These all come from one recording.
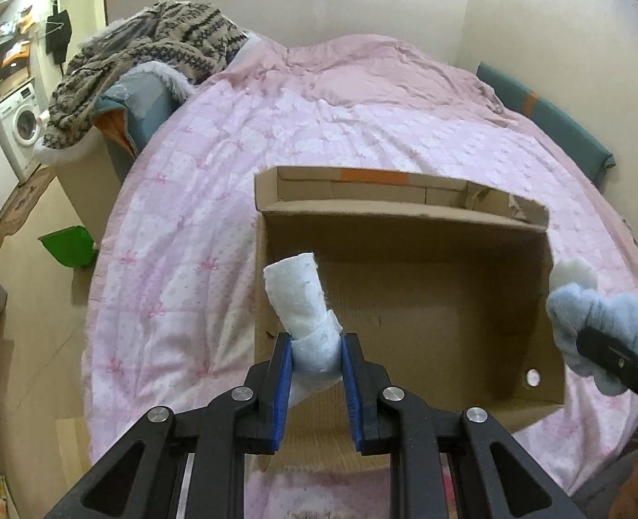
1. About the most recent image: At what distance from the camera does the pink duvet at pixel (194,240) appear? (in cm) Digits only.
33.6
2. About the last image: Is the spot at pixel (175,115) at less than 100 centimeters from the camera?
Yes.
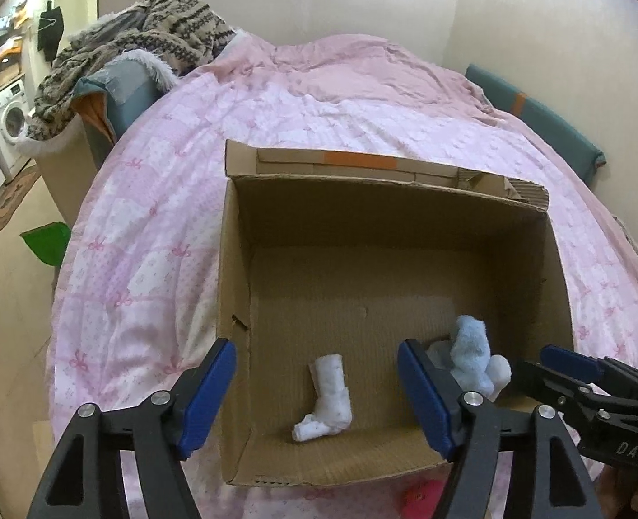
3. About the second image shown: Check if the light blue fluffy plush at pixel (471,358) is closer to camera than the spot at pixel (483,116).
Yes.
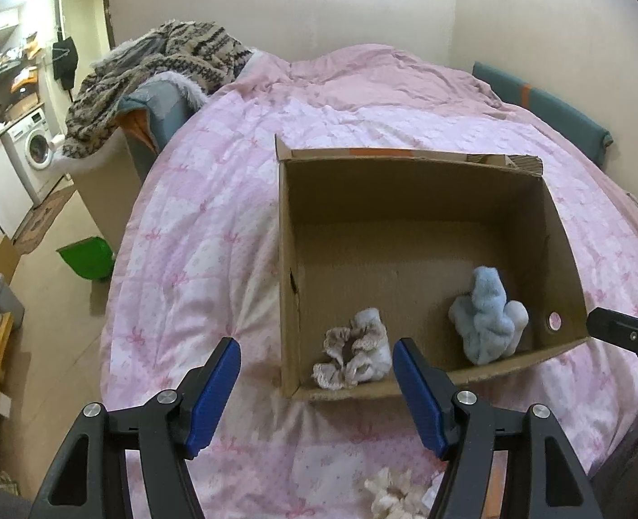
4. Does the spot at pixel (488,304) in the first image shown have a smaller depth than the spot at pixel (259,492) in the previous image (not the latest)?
No.
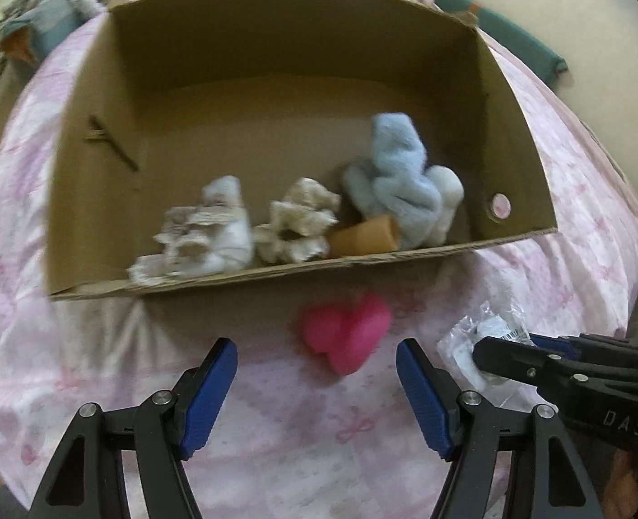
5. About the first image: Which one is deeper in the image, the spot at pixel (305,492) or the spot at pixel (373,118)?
spot at pixel (373,118)
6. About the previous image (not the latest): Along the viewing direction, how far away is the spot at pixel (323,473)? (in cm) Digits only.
17.8
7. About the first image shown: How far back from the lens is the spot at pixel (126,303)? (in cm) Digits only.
26.2
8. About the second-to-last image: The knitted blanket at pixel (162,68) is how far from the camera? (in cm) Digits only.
43.9
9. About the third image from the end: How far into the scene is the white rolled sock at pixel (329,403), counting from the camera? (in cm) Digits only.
19.2
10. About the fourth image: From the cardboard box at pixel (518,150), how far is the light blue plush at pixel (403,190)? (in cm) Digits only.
10.6
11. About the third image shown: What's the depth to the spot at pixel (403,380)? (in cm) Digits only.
9.4
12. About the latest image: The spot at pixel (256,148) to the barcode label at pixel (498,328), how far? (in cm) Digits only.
20.4
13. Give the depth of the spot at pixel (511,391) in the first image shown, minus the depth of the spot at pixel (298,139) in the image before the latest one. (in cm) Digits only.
-33.2
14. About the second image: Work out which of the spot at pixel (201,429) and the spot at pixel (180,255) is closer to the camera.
spot at pixel (201,429)
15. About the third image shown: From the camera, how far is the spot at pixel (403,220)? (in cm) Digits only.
31.3
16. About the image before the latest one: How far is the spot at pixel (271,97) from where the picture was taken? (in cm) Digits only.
82.1
